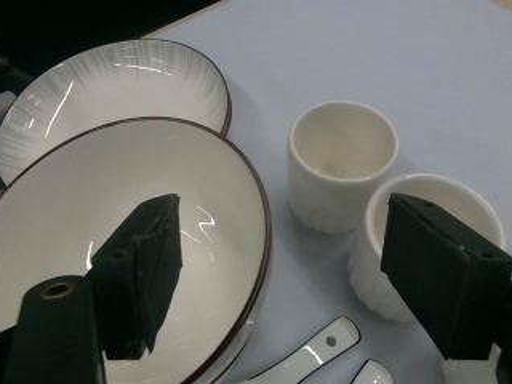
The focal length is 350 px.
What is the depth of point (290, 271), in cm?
22.9
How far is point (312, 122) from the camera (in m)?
0.218
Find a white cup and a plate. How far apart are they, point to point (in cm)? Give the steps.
White cup: pixel (344, 136), depth ≈ 23.0 cm
Plate: pixel (146, 77), depth ≈ 32.0 cm
Offset across the image ≈ 17.3 cm
Depth offset = 32.0 − 23.0 = 9.0 cm
Distance = √(offset across the image² + depth offset²) = √(17.3² + 9.0²) = 19.5 cm
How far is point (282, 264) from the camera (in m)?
0.232
